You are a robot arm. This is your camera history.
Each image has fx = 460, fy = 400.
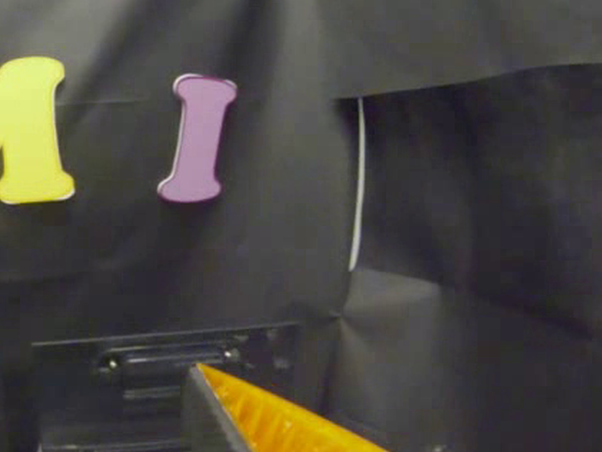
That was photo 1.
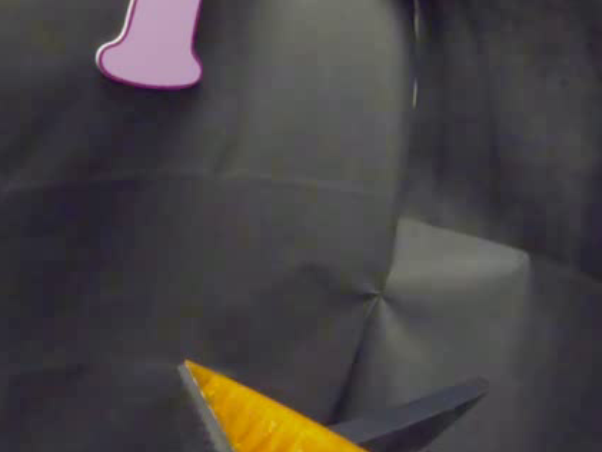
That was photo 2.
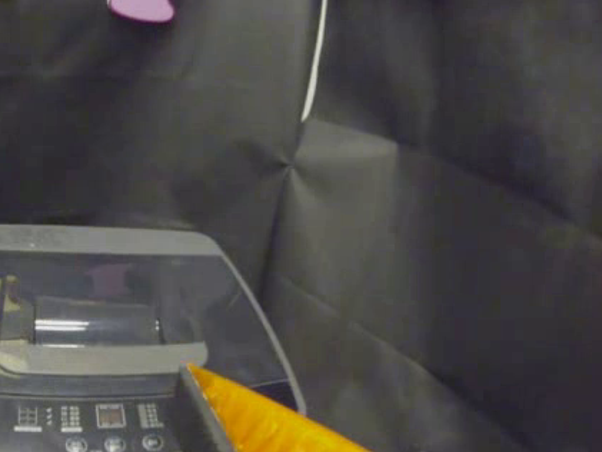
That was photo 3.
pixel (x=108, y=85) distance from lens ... 791 millimetres
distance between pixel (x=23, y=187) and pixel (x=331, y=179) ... 620 millimetres
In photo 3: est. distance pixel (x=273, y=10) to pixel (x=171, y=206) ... 536 millimetres
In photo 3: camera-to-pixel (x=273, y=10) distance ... 843 millimetres
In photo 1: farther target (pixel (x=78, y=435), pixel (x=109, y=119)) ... Pixel (x=109, y=119)
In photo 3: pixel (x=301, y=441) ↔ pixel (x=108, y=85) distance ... 858 millimetres
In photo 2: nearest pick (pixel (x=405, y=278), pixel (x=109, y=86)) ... Pixel (x=109, y=86)
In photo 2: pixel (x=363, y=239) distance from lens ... 632 millimetres
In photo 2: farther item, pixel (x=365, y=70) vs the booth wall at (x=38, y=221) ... Pixel (x=365, y=70)
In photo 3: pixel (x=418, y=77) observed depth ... 735 millimetres
